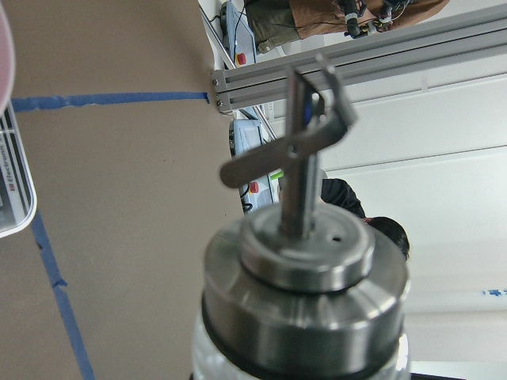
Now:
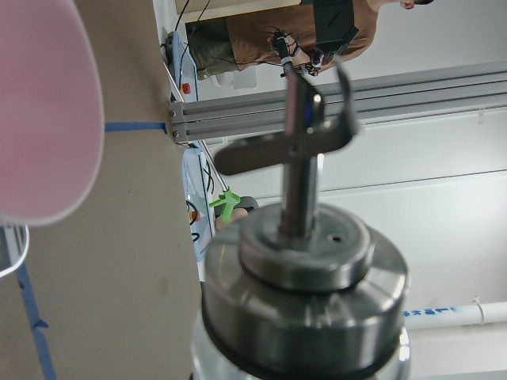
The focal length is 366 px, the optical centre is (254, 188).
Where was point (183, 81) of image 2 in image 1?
[238, 52]
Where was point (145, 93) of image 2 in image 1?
[183, 63]
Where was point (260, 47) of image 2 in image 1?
[323, 11]
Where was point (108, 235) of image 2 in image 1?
[139, 202]
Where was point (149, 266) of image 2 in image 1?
[189, 234]
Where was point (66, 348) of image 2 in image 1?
[91, 307]
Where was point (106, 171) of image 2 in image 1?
[136, 140]
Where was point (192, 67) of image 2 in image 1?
[250, 37]
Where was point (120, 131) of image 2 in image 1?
[153, 100]
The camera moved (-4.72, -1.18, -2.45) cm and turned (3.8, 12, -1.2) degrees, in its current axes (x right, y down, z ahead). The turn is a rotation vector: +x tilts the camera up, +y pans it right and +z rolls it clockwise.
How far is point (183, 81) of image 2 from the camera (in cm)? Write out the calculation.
Same point in image 1: (238, 52)
Lens distortion: small
Without the rotation = (238, 52) rotated by (-3.8, -12, 1.2) degrees = (163, 74)
Parallax in x = 163 − 183 = -20 px
Pixels from centre = 163 − 254 = -91 px
Depth = (focal length × move right − pixels from centre × move ahead) ÷ parallax = (366 × (-4.72) − (-91) × (-2.45)) ÷ (-20) = (-1727.52 − 222.95) ÷ (-20) = -1950.47 ÷ (-20) = 97.5 cm
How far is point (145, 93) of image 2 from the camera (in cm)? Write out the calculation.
Same point in image 1: (183, 63)
Lens distortion: small
Without the rotation = (183, 63) rotated by (-3.8, -12, 1.2) degrees = (104, 80)
Parallax in x = 104 − 145 = -41 px
Pixels from centre = 104 − 254 = -150 px
Depth = (focal length × move right − pixels from centre × move ahead) ÷ parallax = (366 × (-4.72) − (-150) × (-2.45)) ÷ (-41) = (-1727.52 − 367.5) ÷ (-41) = -2095.02 ÷ (-41) = 51.1 cm
